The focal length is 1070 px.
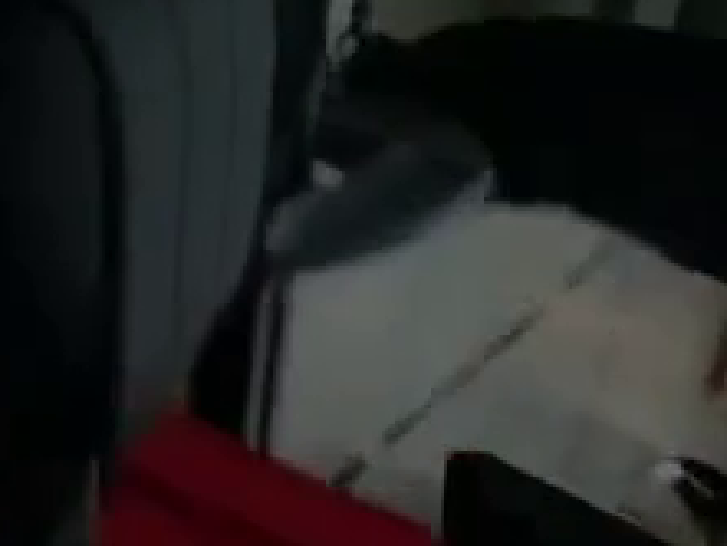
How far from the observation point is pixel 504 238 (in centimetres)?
318.4

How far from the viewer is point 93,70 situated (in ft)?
0.479

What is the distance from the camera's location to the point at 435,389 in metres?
3.075

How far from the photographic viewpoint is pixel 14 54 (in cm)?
14.2

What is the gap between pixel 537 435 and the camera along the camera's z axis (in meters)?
4.011

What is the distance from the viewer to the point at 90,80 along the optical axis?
0.146m

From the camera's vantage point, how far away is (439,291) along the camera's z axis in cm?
288.8

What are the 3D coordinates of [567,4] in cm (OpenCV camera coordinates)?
(48.9, -66.2, 280.2)

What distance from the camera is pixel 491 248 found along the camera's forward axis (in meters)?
3.099

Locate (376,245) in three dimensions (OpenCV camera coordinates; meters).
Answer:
(0.002, -0.007, 0.284)

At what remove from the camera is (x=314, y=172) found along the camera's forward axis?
0.289m
